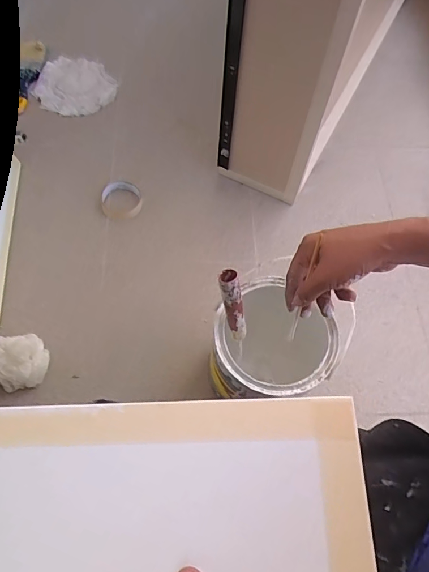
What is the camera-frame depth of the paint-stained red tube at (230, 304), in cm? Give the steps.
Edge pixels: (225, 269), (240, 341)
Physical span across the line of sight ~ 9.5 cm
Span in the image = sqrt((240 - 225)**2 + (341 - 269)**2) = 74 px
Focal length ~ 420 px
Depth = focal length * physical span / span in the image = 420 * 9.5 / 74 = 53.9 cm
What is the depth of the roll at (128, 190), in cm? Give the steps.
Edge pixels: (100, 200), (142, 200)
Physical span across the line of sight ~ 8.6 cm
Span in the image = 142 - 100 = 42 px
Depth = focal length * physical span / span in the image = 420 * 8.6 / 42 = 86.0 cm
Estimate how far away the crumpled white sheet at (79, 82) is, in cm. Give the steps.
Edge pixels: (30, 86), (118, 86)
Physical span across the line of sight ~ 21.3 cm
Span in the image = 118 - 30 = 88 px
Depth = focal length * physical span / span in the image = 420 * 21.3 / 88 = 101.7 cm
